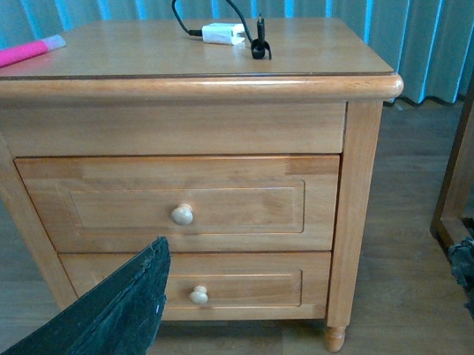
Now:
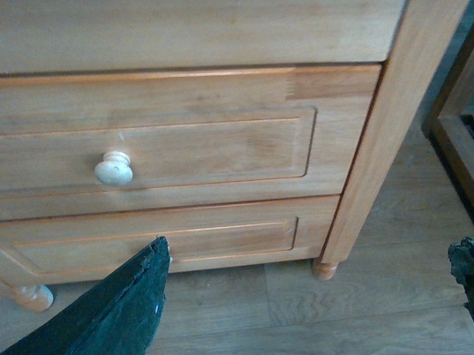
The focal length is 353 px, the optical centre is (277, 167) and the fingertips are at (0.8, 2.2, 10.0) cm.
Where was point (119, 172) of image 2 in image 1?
[186, 214]
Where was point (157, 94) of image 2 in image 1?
[213, 169]
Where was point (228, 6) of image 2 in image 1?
[253, 123]
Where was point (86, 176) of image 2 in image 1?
[164, 220]
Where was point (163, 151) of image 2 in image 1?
[212, 206]
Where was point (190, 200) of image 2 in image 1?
[225, 246]
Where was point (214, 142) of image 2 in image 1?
[243, 201]
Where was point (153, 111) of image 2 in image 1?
[210, 179]
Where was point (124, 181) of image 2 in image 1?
[187, 221]
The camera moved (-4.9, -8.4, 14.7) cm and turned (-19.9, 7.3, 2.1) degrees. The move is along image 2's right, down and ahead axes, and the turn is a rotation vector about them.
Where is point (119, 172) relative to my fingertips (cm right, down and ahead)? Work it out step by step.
In image 1: (186, 214)
Lens distortion: small
Corrected for the turn = (186, 214) rotated by (19.9, -7.3, -2.1) degrees = (134, 94)
Disparity in y = 94 − 172 = -78 px
Pixels from centre = 94 − 167 = -73 px
Depth = (focal length × move down − pixels from centre × move ahead) ÷ disparity = (353 × (-8.4) − (-73) × 14.7) ÷ (-78) = (-2965.2 − (-1073.1)) ÷ (-78) = -1892.1 ÷ (-78) = 24.3 cm
Right of the camera = (x − centre x) × depth ÷ focal length = (119 − 277) × 24.3 ÷ 353 = -10.9 cm
Down from the camera = (y − centre y) × depth ÷ focal length = (172 − 167) × 24.3 ÷ 353 = 0.3 cm
From the fingertips = (right, down, depth) − fingertips = (-10.9, 0.3, 24.3) − (0.8, 2.2, 10.0) = (-11.7, -1.9, 14.3) cm
Between the fingers? no
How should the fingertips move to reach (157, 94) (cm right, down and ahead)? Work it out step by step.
In image 1: (213, 169)
Lens distortion: small
Corrected for the turn = (213, 169) rotated by (19.9, -7.3, -2.1) degrees = (157, 43)
Disparity in y = 43 − 94 = -51 px
Pixels from centre = 43 − 167 = -124 px
Depth = (focal length × move down − pixels from centre × move ahead) ÷ disparity = (353 × (-8.4) − (-124) × 14.7) ÷ (-51) = (-2965.2 − (-1822.8)) ÷ (-51) = -1142.4 ÷ (-51) = 22.4 cm
Right of the camera = (x − centre x) × depth ÷ focal length = (157 − 277) × 22.4 ÷ 353 = -7.6 cm
Down from the camera = (y − centre y) × depth ÷ focal length = (94 − 167) × 22.4 ÷ 353 = -4.6 cm
From the fingertips = (right, down, depth) − fingertips = (-7.6, -4.6, 22.4) − (0.8, 2.2, 10.0) = (-8.4, -6.8, 12.4) cm
Between the fingers? no
